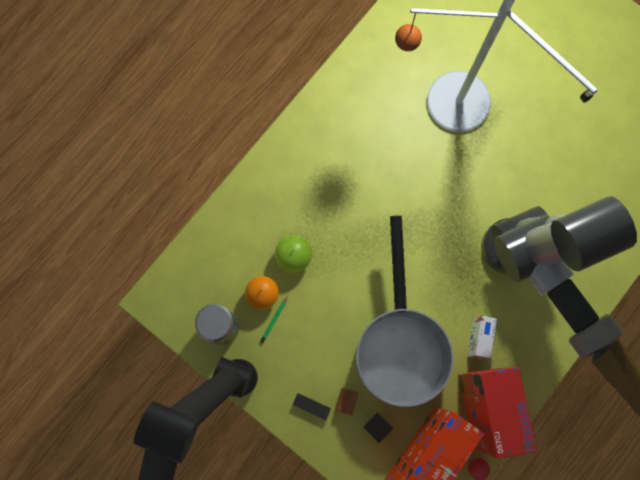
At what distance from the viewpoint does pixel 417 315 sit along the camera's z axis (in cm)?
139.7

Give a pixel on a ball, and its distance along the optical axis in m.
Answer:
(408, 37), 1.206 m

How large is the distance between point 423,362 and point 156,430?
2.287ft

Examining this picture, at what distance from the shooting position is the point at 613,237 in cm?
104.6

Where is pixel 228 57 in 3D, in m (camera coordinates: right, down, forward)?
(-0.282, -0.563, 2.374)

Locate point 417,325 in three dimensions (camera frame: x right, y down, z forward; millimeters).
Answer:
(184, 161, 1452)

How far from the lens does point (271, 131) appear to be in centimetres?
152.4

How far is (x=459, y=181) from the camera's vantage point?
1506 millimetres

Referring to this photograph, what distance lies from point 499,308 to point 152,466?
0.804 metres

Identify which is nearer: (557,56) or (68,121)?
(557,56)

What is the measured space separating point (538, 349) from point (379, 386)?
1.010 feet

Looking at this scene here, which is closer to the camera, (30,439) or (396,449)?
(396,449)

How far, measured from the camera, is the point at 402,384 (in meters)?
1.432

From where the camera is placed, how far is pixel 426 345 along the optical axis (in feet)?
4.740

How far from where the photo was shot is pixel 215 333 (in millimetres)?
1331

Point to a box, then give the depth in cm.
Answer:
(498, 411), 123.4 cm

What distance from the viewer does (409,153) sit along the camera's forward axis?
4.974 ft

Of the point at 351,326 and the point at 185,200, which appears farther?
the point at 185,200

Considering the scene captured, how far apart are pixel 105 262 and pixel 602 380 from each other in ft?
4.843
